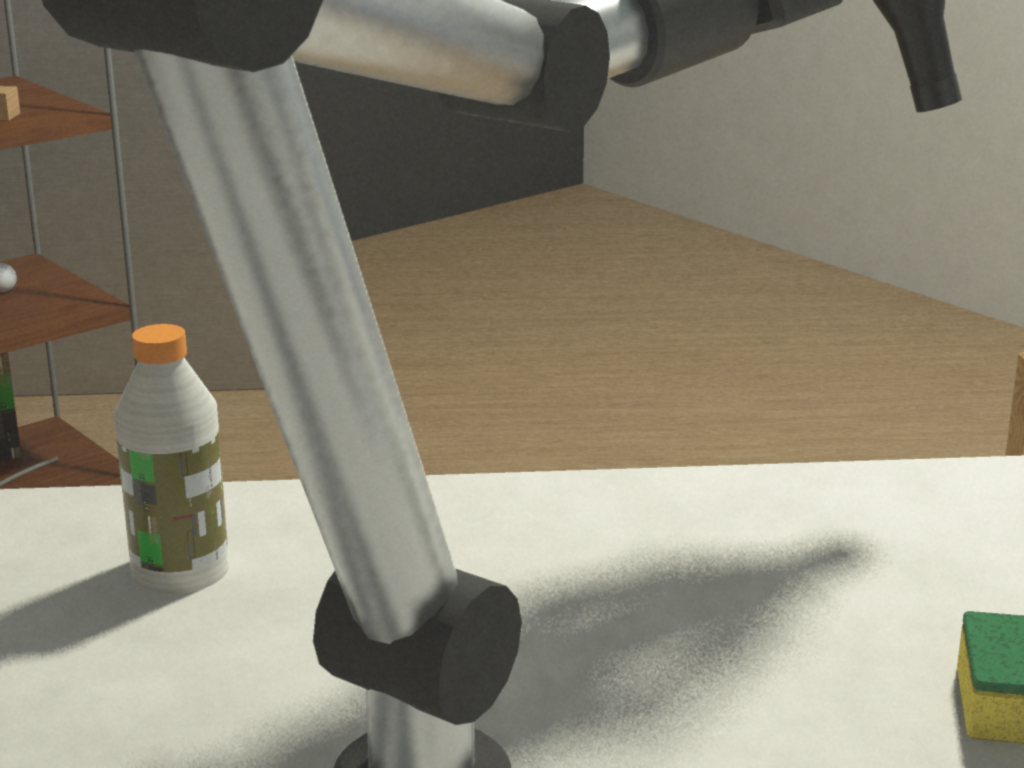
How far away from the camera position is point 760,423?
3.13 metres

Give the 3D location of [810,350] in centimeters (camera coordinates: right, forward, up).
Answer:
(62.1, 346.2, 7.0)

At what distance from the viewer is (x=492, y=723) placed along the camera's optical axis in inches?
34.61

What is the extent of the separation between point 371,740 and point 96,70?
96.42 inches

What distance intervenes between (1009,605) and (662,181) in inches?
134.07

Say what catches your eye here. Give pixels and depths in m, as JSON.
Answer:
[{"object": "bottle", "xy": [170, 469], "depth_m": 0.969}]

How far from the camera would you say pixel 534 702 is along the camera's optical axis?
0.90m

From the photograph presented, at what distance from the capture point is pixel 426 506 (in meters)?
0.70

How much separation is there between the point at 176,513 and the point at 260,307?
15.79 inches

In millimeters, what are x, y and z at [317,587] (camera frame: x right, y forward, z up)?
(-118, 1009, -123)

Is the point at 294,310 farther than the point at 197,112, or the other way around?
the point at 294,310

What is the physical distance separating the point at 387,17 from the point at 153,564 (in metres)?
0.46

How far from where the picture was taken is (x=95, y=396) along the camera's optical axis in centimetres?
325.0

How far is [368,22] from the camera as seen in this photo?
0.63m

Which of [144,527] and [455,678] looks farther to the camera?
[144,527]

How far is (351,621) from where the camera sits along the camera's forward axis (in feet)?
2.42

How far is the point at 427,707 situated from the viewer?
729 mm

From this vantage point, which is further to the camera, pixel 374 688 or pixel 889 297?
pixel 889 297
